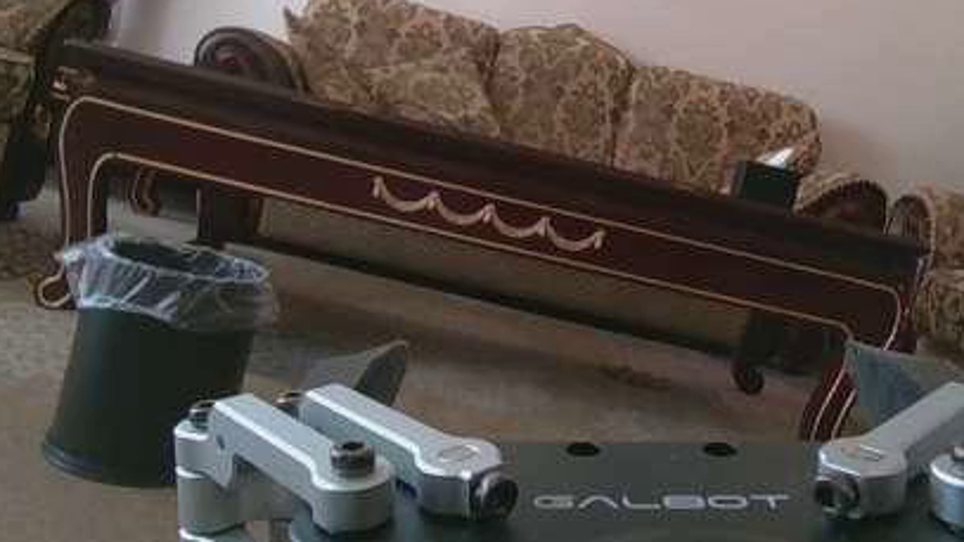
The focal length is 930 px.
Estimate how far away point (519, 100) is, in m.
3.532
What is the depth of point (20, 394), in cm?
129.8
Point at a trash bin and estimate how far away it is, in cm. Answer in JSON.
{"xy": [171, 313], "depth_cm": 109.9}
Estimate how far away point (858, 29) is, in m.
3.906
